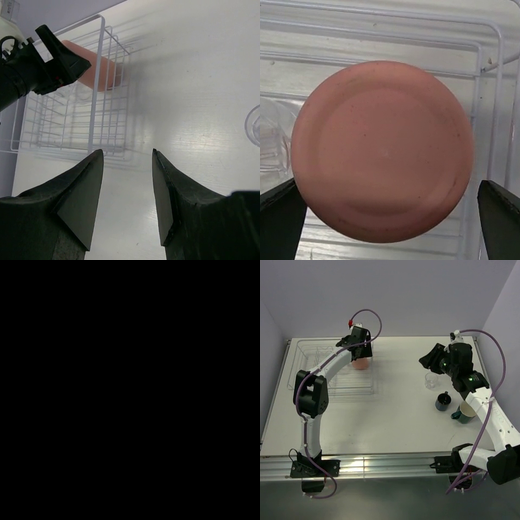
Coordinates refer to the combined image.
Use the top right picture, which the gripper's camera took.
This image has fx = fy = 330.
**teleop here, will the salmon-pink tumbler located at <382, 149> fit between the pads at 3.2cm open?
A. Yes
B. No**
B.

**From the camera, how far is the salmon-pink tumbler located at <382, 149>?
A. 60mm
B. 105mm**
B.

